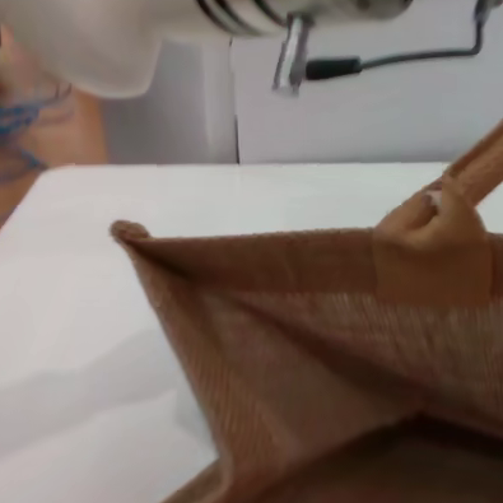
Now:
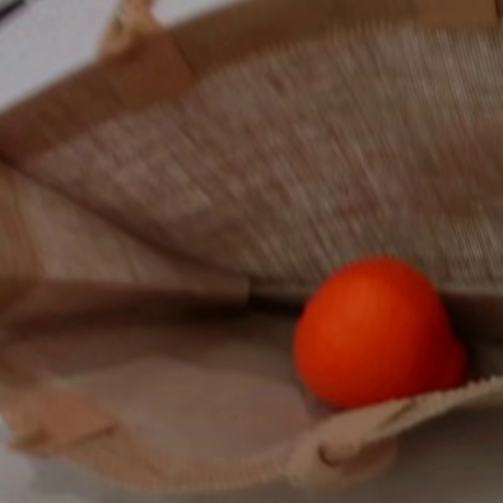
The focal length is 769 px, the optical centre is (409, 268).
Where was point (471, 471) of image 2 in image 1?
out of view
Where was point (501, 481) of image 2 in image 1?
out of view
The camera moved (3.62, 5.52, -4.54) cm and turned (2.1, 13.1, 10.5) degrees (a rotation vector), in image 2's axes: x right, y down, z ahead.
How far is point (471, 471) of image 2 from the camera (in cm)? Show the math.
Match in image 1: out of view, so can't triangulate
Depth by eye ≈ 35.7 cm
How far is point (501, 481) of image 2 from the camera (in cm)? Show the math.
Match in image 1: out of view, so can't triangulate
Depth by eye ≈ 35.1 cm
